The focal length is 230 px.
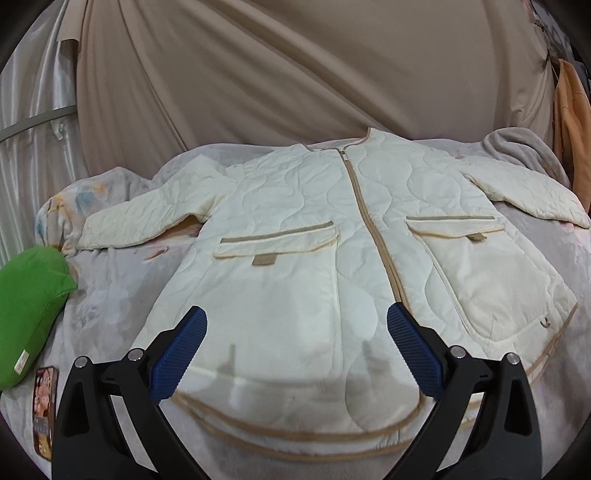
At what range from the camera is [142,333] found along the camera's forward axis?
178mm

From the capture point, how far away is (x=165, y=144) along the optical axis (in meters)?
0.570

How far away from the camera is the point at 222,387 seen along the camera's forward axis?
5.62 inches

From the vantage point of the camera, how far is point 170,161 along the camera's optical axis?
0.581 metres

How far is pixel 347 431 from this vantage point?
0.344ft

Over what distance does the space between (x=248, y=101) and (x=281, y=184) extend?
28.5 centimetres

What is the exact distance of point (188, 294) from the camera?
0.731ft

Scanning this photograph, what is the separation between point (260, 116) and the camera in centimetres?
52.4

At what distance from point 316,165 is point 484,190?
341mm

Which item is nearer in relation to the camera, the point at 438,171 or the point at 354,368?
the point at 354,368

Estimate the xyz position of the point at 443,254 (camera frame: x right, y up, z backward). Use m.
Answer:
(0.169, -0.016, -0.217)

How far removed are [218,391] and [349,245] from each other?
0.205 metres

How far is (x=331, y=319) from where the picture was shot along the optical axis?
17.9 cm

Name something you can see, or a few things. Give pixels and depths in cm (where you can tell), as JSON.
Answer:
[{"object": "green cushion", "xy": [29, 310]}, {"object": "cream quilted jacket", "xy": [314, 236], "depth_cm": 28.0}, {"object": "beige cloth backdrop", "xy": [295, 74], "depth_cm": 43.2}, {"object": "phone", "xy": [46, 413]}]

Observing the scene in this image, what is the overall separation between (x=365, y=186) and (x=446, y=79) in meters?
0.445

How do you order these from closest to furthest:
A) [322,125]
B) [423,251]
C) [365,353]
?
[365,353] → [423,251] → [322,125]

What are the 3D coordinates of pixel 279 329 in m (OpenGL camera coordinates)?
(-0.012, -0.072, -0.173)

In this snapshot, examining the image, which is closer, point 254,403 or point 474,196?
point 254,403
